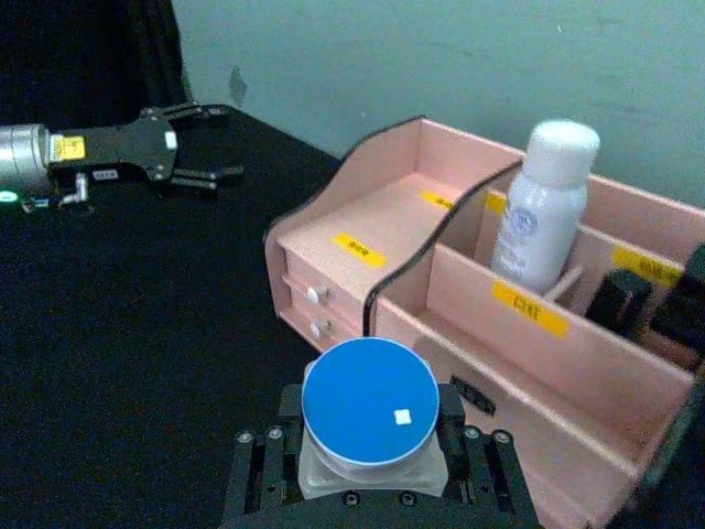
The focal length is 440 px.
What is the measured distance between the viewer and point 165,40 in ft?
2.92

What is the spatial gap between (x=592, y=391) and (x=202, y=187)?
1.040ft

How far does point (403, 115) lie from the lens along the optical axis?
0.54 m

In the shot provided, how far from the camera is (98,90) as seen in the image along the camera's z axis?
2.868ft

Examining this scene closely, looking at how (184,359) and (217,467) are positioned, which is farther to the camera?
(184,359)

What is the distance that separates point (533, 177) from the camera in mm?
243

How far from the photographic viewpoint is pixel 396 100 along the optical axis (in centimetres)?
53.4

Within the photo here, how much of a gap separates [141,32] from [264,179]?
517mm

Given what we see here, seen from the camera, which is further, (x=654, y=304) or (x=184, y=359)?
(x=184, y=359)

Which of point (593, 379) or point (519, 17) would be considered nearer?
point (593, 379)

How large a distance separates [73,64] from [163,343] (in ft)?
2.44

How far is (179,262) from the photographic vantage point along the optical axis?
18.17 inches

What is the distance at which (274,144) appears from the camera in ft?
2.31

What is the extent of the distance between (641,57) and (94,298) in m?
0.52

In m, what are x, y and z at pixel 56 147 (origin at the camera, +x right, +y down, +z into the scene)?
(-0.235, -0.094, 0.345)

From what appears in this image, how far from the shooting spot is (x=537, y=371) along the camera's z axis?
0.915 ft

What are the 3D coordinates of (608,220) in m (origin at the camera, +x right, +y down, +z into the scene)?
(0.188, -0.032, 0.313)

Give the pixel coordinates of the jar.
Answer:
(369, 411)
